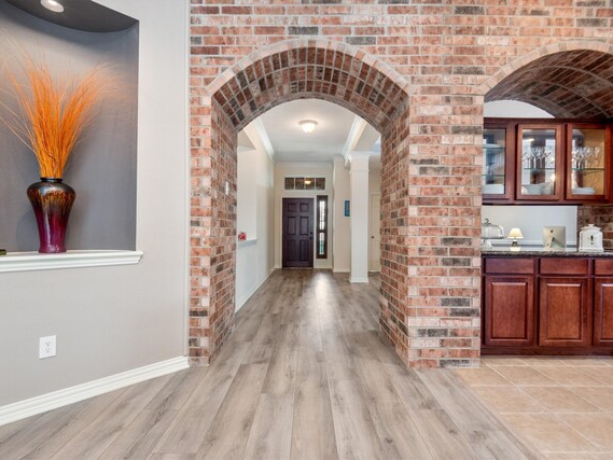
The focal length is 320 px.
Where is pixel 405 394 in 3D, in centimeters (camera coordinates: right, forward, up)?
(58, 190, -97)

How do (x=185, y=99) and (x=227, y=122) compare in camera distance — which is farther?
(x=227, y=122)

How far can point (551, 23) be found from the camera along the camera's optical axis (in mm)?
2257

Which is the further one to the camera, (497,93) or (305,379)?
(497,93)

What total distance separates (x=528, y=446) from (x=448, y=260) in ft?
3.71

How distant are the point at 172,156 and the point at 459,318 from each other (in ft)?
7.58

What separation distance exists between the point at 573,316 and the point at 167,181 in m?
3.17

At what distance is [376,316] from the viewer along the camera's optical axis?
3.67m

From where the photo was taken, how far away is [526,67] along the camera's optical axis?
92.8 inches

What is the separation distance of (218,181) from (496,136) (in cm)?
234

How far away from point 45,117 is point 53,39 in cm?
61

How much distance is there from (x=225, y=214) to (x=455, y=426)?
2.12 metres

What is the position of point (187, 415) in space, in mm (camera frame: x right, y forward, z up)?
(-620, 1696, -970)

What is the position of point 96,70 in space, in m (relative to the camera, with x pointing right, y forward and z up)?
(-1.39, 2.15, 1.06)

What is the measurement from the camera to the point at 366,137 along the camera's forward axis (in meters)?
5.17

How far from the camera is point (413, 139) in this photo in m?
2.29

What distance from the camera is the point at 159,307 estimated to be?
220 cm

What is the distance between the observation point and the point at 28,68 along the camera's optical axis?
1.98 m

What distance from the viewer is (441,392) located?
1.93m

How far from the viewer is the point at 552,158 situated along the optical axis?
275 cm
